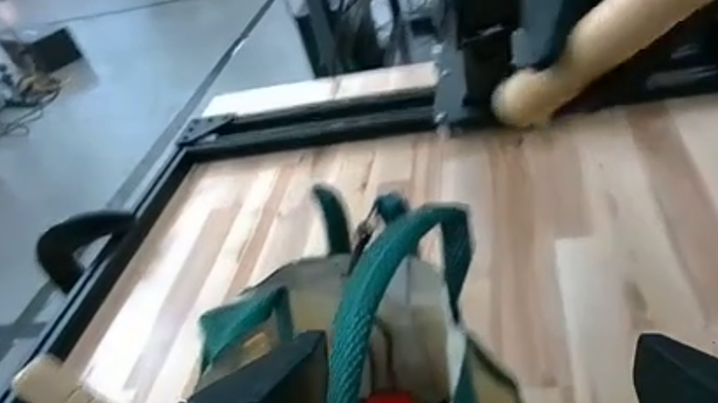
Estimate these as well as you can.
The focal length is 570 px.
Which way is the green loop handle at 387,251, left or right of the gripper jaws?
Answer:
In this image, the green loop handle at 387,251 sits on the gripper's left.
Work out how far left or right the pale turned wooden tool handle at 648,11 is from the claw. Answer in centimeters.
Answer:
Lining my fingers up with the pale turned wooden tool handle at 648,11 takes a sideways move of 4.4 cm right.
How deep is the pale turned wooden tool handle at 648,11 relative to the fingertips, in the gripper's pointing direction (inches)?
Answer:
Measured along the approach axis, the fingertips are short of the pale turned wooden tool handle at 648,11 by 2.5 in.
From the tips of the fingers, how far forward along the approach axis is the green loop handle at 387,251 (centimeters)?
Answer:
In the gripper's forward direction, the gap from the tips to the green loop handle at 387,251 measures 6.6 cm.
